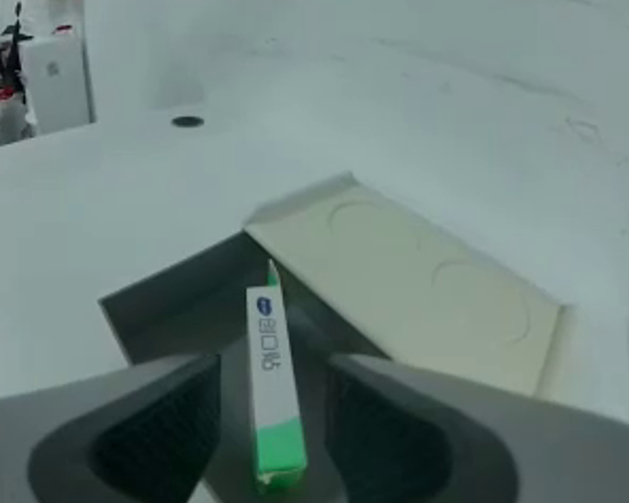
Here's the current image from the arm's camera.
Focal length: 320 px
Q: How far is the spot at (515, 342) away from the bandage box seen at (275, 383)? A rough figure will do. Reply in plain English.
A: 16 centimeters
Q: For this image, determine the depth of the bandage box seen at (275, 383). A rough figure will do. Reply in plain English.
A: It's roughly 15 centimeters from the lens.
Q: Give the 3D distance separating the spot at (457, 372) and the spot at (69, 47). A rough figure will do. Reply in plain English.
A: About 167 centimeters.
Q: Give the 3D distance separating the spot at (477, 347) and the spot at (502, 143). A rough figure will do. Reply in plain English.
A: Estimated: 27 centimeters.
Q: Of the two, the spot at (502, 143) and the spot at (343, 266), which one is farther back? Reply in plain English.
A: The spot at (502, 143) is deeper.
